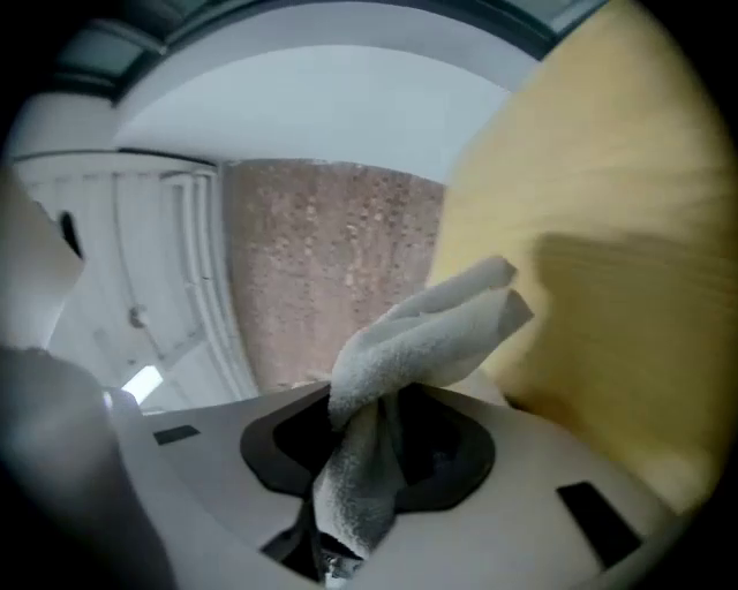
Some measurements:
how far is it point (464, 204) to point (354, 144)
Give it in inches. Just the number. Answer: 37.5
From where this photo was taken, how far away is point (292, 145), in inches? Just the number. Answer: 35.9
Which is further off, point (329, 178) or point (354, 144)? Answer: point (329, 178)
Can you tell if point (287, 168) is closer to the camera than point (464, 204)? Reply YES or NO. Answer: NO
